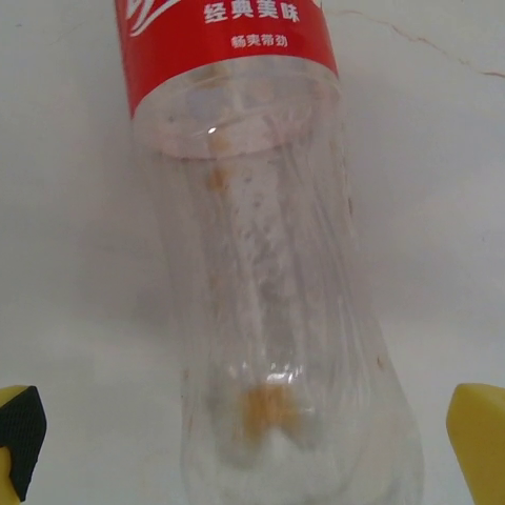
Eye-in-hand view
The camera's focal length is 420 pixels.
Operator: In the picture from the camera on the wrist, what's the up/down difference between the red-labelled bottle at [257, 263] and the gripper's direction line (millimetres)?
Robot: Up by 4 mm.
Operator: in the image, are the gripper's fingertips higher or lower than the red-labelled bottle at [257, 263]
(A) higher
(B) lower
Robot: B
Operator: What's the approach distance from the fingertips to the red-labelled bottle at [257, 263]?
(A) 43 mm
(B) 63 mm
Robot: B
